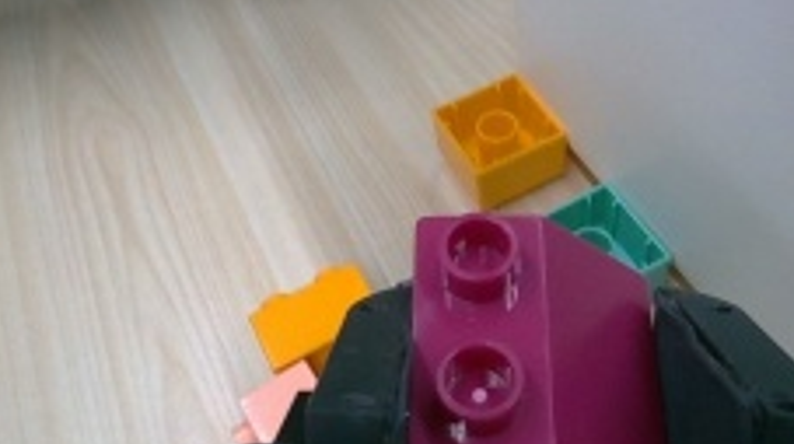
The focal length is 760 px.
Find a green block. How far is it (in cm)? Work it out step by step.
Location: (613, 228)
Edge pixels: (576, 199), (674, 261)
Span in the image = sqrt((674 - 576)^2 + (261 - 199)^2) = 116 px
Physical span ≈ 3.4 cm
Distance = focal length * physical span / span in the image = 760 * 3.4 / 116 = 22.3 cm
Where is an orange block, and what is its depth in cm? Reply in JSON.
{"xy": [498, 134], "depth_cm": 24.6}
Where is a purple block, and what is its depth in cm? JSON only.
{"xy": [536, 358], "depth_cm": 8.3}
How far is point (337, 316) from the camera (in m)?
0.20
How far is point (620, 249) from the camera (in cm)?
22.3
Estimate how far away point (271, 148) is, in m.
0.27
